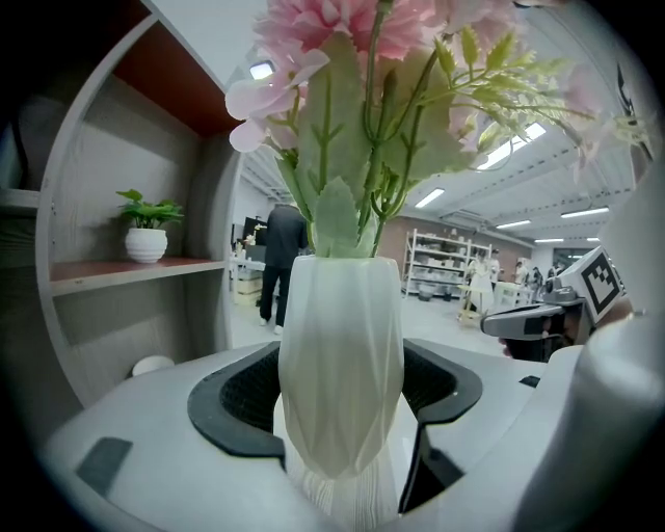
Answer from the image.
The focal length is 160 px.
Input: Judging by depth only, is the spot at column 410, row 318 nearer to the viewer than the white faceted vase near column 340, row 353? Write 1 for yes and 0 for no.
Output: 0
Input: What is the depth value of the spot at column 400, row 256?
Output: 4.46 m
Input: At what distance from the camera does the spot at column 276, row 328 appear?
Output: 1.74 m
